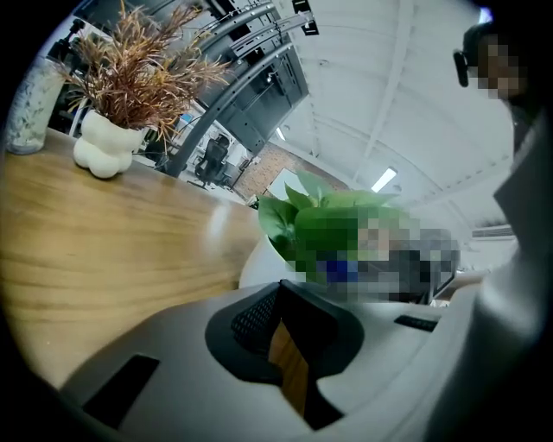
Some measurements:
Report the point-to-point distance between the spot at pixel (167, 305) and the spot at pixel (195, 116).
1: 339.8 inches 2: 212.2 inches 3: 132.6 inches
3
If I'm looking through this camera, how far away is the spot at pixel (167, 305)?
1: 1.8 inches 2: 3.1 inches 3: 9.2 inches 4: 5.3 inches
2
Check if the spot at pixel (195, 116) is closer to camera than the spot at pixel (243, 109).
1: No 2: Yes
1
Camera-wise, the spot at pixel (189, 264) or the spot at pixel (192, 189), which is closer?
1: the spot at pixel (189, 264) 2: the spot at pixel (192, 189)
1
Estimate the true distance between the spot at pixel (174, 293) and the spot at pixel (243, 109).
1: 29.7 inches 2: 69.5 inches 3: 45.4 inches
1
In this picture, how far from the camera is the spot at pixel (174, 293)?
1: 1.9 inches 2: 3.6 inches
2
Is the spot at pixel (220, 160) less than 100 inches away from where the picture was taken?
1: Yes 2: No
1
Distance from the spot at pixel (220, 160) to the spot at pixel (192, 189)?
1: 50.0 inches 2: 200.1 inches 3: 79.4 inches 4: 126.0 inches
3
